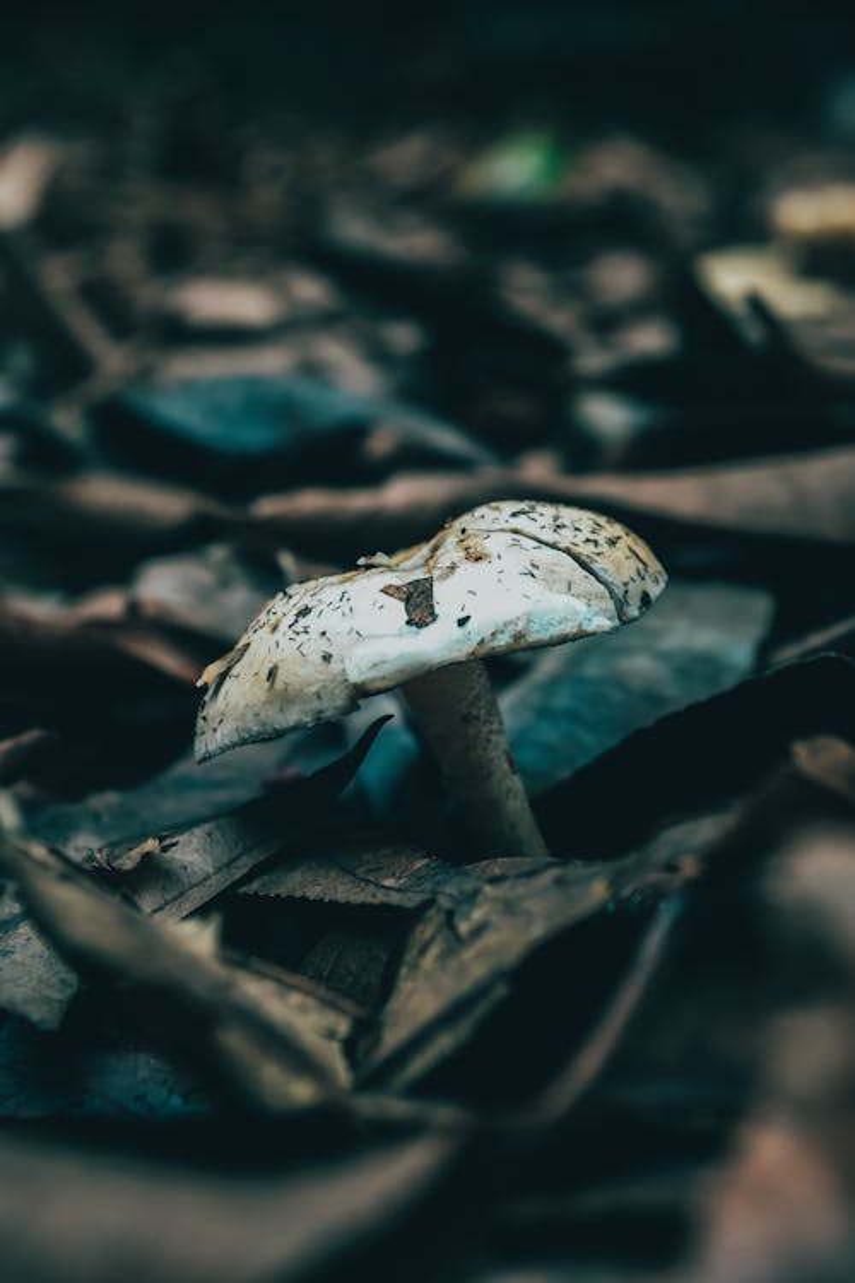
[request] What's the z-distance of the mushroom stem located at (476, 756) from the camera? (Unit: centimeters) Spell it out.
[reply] twenty-four centimetres
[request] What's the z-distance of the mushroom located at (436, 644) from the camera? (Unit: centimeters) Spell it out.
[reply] twenty centimetres
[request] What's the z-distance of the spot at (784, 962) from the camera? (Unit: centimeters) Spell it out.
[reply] seventeen centimetres
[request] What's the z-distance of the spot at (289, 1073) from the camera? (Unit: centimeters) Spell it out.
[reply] eighteen centimetres
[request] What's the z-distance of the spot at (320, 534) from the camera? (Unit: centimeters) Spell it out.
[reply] thirty centimetres
